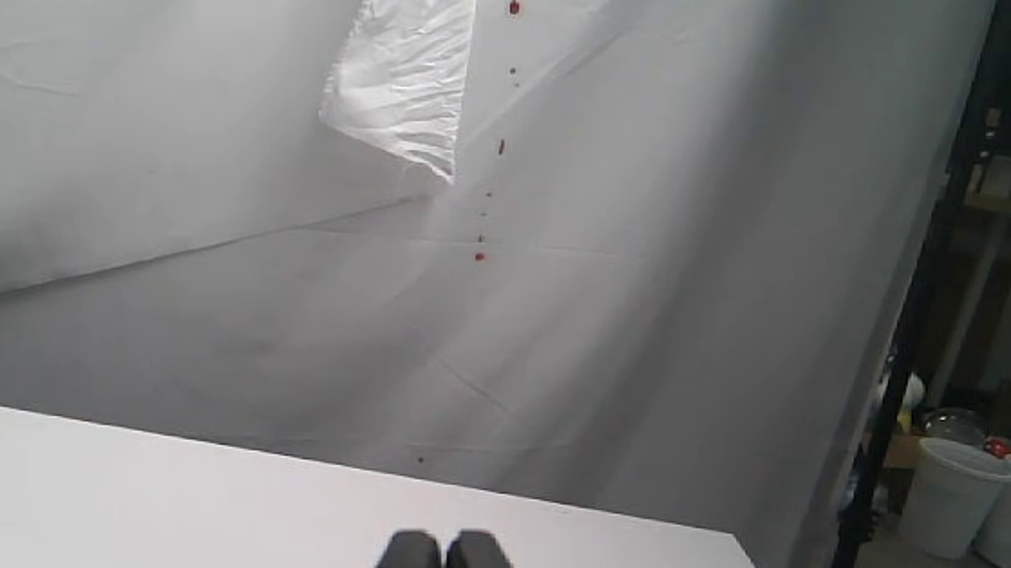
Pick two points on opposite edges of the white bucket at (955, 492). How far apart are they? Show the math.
Actual size ≈ 25.0 cm
Opposite edges: (942, 558), (969, 446)
Apparent size = sqrt((969 - 942)^2 + (558 - 446)^2) = 115 px
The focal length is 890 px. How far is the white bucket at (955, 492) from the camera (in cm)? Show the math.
Depth = focal length * actual size / apparent size = 890 * 25.0 / 115 = 193.5 cm
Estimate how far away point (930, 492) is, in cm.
187.5
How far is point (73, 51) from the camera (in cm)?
85.6
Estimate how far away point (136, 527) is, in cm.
56.3
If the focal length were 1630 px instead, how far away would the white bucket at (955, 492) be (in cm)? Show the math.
Depth = focal length * actual size / apparent size = 1630 * 25.0 / 115 = 354.3 cm
